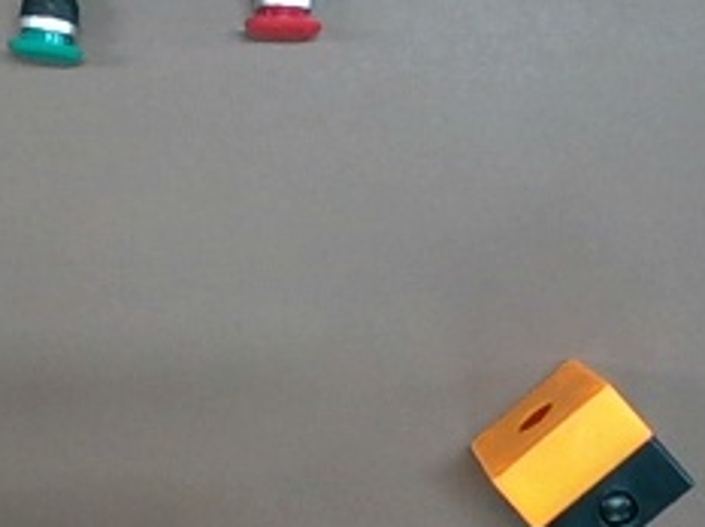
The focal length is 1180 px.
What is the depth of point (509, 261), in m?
0.611
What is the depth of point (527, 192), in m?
0.605
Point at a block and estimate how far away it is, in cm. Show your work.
Pixel: (576, 461)
Edge pixels: (520, 516), (637, 416)
Size in the image = √((637 - 520)² + (516 - 416)²) = 154 px
Real size ≈ 7.2 cm
Distance = focal length × real size / size in the image = 1180 × 7.2 / 154 = 55.2 cm
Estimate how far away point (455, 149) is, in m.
0.604
